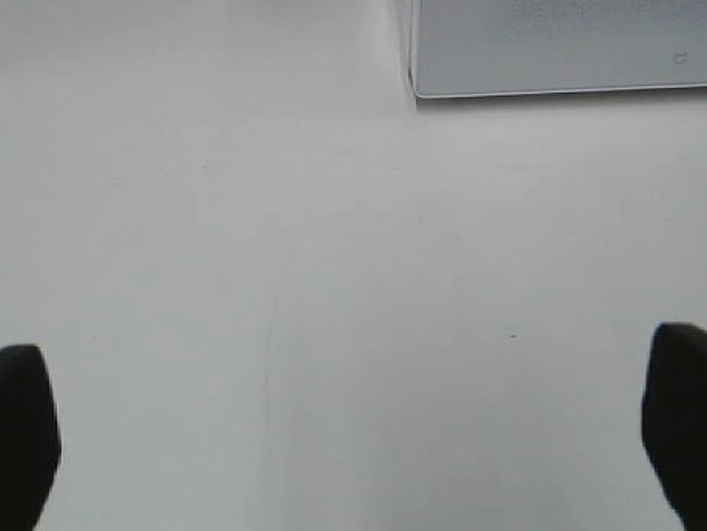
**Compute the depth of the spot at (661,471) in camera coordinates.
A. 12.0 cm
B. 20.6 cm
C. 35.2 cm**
A

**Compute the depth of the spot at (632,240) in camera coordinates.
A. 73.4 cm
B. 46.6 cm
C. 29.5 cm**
B

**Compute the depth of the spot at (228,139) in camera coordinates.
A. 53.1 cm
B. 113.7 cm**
A

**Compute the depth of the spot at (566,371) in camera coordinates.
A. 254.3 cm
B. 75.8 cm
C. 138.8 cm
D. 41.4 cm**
D

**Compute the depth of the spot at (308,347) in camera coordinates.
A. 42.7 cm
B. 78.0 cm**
A

